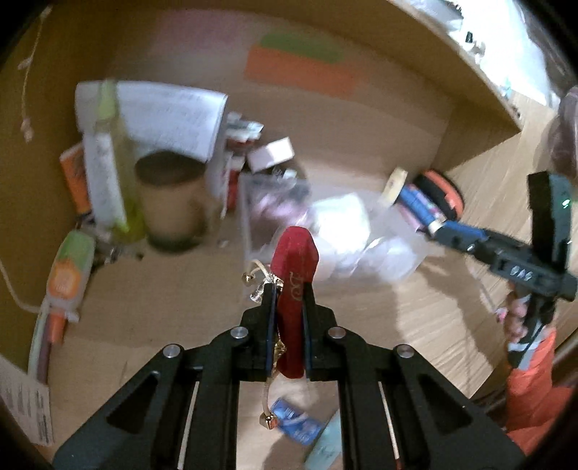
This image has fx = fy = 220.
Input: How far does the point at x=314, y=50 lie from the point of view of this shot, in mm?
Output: 287 millimeters
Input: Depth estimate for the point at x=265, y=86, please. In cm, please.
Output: 31.9 centimeters
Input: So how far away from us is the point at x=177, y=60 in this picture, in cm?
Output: 24.3 centimeters
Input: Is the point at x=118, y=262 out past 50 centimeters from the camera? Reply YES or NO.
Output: NO
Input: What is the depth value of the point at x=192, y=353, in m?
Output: 0.068 meters
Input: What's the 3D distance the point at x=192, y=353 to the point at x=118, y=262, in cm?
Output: 24.4 centimeters
